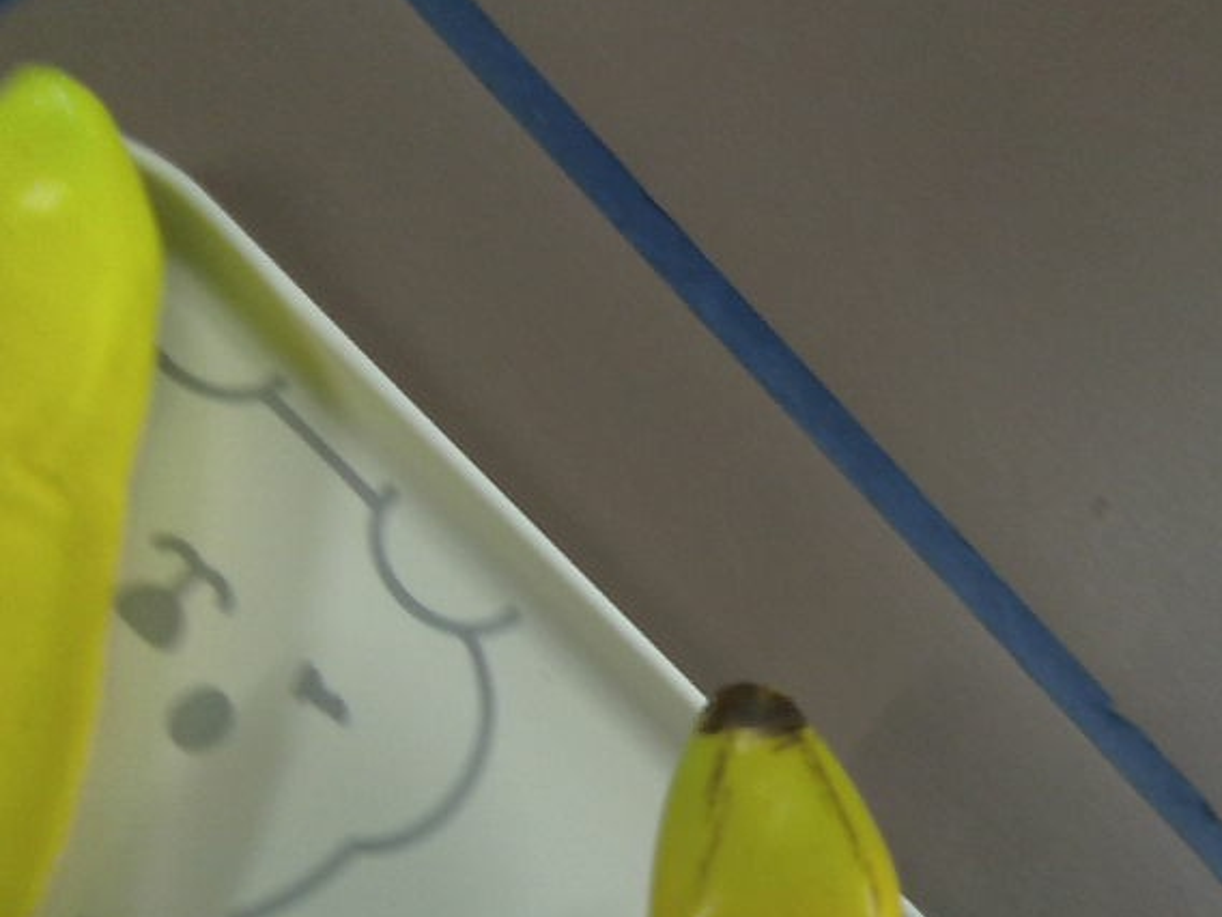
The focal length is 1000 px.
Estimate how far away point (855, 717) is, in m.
0.19
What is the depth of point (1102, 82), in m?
0.22
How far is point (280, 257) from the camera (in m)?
0.18
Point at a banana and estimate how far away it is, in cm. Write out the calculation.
Position in the image: (777, 903)
Edge pixels: (657, 847), (885, 847)
Apparent span = 885 - 657 = 228 px
True span: about 2.7 cm
Depth = focal length * true span / apparent span = 1000 * 2.7 / 228 = 11.8 cm
